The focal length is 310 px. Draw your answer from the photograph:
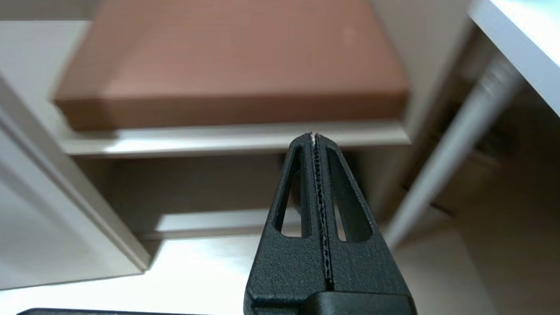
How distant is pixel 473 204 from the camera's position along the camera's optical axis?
101.9cm

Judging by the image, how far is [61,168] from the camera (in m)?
0.515

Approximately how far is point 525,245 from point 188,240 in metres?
1.034

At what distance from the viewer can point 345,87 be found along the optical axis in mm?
600

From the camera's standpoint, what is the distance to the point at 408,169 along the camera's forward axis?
72.0 cm

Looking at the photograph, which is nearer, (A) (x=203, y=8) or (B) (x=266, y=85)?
(B) (x=266, y=85)

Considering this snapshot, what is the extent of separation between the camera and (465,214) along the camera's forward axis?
99.5 centimetres

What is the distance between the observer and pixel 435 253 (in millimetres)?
917

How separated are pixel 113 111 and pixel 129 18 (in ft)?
0.855

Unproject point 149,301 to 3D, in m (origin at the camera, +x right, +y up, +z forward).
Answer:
(-0.349, -0.386, 0.820)

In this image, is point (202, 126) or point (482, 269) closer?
point (202, 126)

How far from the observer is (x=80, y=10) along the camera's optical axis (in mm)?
856

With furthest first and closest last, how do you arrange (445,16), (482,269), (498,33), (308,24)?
(482,269) → (308,24) → (445,16) → (498,33)

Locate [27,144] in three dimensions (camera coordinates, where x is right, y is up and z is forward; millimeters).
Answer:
(-368, 19, 450)

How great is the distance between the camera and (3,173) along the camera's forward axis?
1.581ft

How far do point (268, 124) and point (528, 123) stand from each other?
3.990ft

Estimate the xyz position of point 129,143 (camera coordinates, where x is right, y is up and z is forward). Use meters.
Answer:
(-0.297, 0.026, 0.610)

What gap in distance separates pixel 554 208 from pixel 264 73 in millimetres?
1090

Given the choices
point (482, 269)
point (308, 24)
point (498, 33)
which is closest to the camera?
point (498, 33)

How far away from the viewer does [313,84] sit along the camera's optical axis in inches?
23.50

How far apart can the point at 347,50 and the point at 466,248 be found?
710 millimetres

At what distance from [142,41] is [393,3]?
549mm
